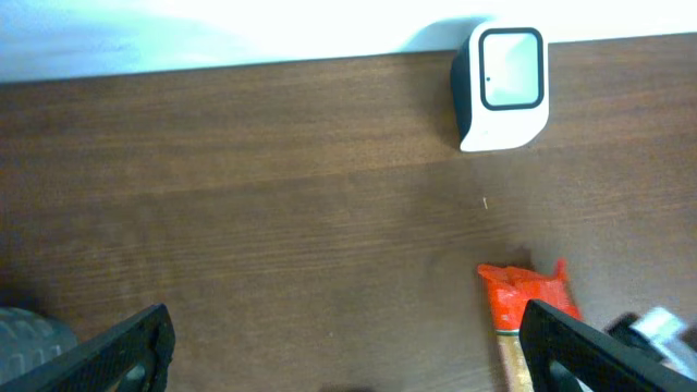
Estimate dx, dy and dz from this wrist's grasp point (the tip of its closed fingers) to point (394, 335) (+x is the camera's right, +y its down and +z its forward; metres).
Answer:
(0.049, 0.115, 0.283)

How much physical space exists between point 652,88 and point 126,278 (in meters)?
0.705

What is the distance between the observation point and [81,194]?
0.381m

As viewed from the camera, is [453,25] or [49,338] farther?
[453,25]

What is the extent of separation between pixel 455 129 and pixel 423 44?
0.117 meters

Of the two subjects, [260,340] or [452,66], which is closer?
[260,340]

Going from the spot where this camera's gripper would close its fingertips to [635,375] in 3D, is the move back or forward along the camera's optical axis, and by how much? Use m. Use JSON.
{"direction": "back", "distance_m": 0.036}

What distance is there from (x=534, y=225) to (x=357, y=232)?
214 millimetres

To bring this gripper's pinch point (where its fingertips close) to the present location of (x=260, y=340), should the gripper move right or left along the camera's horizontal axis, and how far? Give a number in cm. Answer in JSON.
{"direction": "left", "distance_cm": 9.2}

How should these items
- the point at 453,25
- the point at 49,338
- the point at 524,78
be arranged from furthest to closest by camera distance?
the point at 453,25
the point at 524,78
the point at 49,338

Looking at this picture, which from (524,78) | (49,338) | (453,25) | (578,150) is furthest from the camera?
(578,150)

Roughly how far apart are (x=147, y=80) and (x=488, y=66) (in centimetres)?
39.0

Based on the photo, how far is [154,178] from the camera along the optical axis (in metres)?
0.392

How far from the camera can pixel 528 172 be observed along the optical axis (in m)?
0.438

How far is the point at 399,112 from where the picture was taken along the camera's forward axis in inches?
17.28

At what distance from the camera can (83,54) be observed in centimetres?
38.3

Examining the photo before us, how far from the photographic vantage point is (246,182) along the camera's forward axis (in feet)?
1.316

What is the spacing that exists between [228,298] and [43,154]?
0.860 ft

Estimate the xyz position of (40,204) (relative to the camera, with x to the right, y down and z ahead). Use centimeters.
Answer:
(-33.1, 0.7, 37.4)

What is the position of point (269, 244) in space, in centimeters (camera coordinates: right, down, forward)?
(-8.9, 5.2, 38.8)

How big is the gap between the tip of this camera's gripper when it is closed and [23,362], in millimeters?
312

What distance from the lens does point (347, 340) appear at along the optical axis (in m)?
0.373

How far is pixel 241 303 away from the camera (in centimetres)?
37.1

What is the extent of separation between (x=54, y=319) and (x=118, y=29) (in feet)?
0.983

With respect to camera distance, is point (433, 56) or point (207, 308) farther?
point (433, 56)

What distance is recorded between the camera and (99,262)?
36.7 cm

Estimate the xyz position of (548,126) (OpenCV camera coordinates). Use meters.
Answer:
(0.257, -0.091, 0.455)
